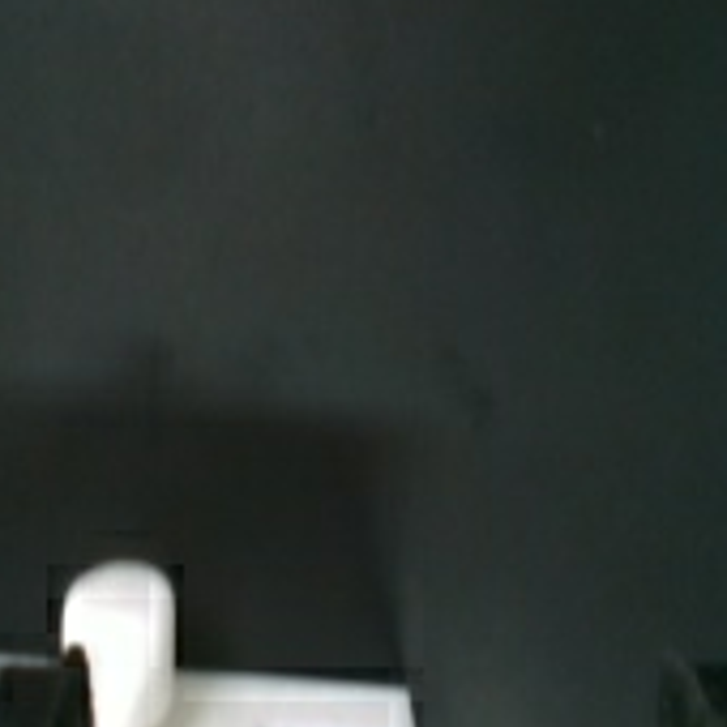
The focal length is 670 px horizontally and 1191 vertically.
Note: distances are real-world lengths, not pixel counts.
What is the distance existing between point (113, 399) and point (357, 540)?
5.4 cm

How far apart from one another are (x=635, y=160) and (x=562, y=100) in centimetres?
1.7

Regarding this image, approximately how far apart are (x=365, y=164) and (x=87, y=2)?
58 millimetres

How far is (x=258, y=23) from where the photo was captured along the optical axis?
0.133 m

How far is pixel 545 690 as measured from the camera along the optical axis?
150 millimetres

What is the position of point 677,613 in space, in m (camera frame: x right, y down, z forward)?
(0.068, 0.030, 0.151)

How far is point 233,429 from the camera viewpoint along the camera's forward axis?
0.140 meters

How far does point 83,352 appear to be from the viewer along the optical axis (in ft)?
0.449

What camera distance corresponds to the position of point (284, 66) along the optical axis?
0.134m

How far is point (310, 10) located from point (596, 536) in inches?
3.40

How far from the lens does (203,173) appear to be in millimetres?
135

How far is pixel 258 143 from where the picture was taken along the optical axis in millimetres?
135

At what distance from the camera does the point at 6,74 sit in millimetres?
131

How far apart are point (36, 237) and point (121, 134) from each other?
21 millimetres

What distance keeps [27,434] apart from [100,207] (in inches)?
1.22

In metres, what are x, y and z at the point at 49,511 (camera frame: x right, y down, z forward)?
(-0.066, 0.017, 0.139)

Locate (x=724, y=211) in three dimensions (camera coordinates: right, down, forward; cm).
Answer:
(7.4, -1.8, 14.3)

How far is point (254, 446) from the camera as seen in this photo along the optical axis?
0.141m
